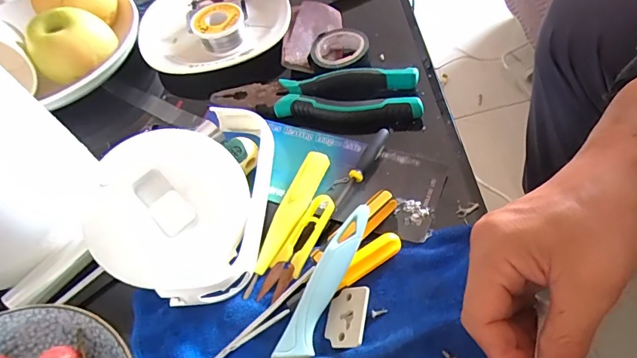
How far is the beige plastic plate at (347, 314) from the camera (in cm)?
29.8
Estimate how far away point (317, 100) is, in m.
0.401
